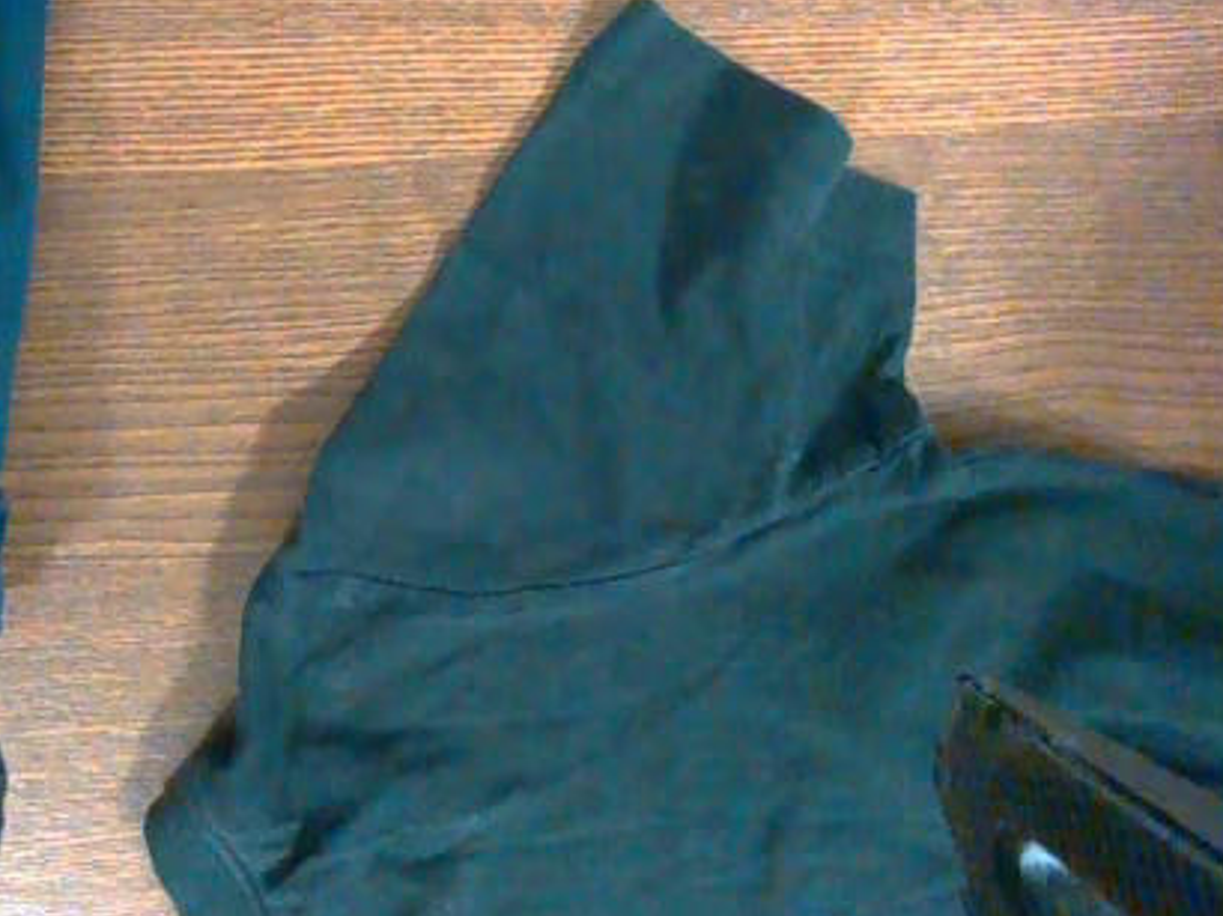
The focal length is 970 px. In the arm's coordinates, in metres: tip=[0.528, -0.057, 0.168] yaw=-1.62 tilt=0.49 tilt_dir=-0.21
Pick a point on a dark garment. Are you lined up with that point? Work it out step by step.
Dark garment: at (648, 571)
Where the gripper would land: (420, 529)
Gap right in the image ≈ 0.064 m
Gap up in the image ≈ -0.012 m
Image right, in the arm's axes = (cos(yaw), sin(yaw)) = (cos(-1.62), sin(-1.62)) = (-0.049, -0.999)
Image up, in the arm's axes = (-sin(yaw), cos(yaw)) = (0.999, -0.049)
Move = gap right × image right + gap up × image up = 0.064 × (-0.049, -0.999) + (-0.012) × (0.999, -0.049) = (-0.015, -0.063) m
Target = tip + move = (0.528, -0.057) + (-0.015, -0.063) = (0.513, -0.120) m
Length of the move = √((-0.015)² + (-0.063)²) = 0.065 m
Lined up (within 0.02 m)? 0.065 ≥ 0.02, so no
